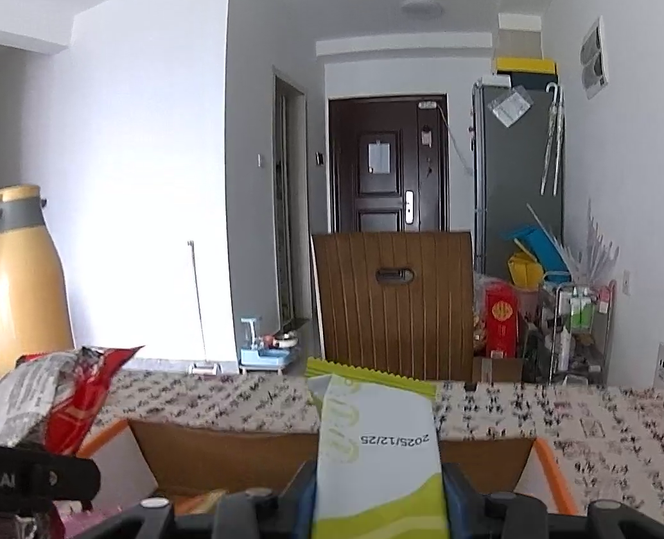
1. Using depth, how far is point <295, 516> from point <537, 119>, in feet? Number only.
10.1
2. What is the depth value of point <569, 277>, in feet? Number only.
7.4
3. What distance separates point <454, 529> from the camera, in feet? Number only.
0.3
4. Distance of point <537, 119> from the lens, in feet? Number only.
8.8
